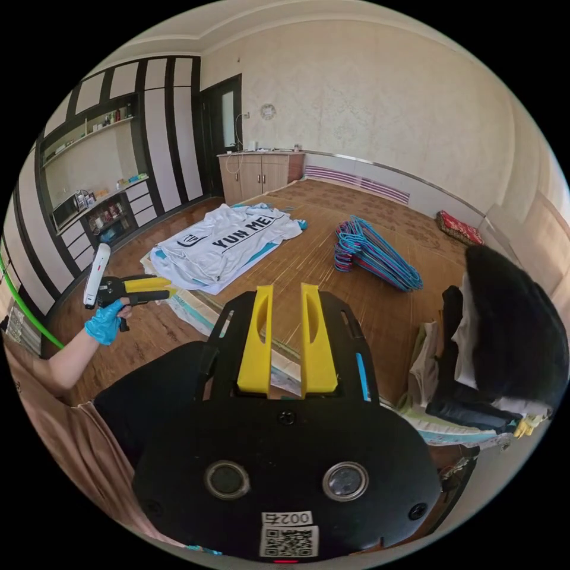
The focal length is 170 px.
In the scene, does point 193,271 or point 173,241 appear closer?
point 193,271

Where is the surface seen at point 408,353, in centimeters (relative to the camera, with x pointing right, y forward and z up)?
(47.3, 51.2, -25.6)

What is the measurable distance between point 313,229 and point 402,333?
84.3 cm

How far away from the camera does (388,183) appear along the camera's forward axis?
72.52 inches

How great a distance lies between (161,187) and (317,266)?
3.860 metres

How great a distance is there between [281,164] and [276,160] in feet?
0.324

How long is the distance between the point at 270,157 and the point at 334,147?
0.964m

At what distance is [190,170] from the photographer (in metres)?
2.890

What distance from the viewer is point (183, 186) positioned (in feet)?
9.732

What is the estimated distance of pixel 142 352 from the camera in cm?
107.8

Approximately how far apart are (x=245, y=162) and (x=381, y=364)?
9.846ft

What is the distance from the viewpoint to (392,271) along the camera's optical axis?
665 mm

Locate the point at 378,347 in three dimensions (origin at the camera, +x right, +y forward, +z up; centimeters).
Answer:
(33.8, 53.5, -21.9)

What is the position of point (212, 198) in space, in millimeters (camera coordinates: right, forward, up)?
(-1920, 3683, 2299)

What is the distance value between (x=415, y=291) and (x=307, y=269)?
60.1 centimetres

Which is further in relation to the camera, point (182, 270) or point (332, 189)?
point (332, 189)

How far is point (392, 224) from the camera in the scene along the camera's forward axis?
1327mm

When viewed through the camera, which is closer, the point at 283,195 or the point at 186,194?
the point at 283,195

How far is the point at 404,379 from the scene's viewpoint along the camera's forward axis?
0.448 m

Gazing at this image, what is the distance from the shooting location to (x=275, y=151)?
2.067 meters

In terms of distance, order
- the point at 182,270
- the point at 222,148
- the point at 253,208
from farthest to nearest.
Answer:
the point at 222,148, the point at 253,208, the point at 182,270

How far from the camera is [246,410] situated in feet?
0.148

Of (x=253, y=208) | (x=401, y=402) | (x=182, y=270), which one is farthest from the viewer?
(x=253, y=208)
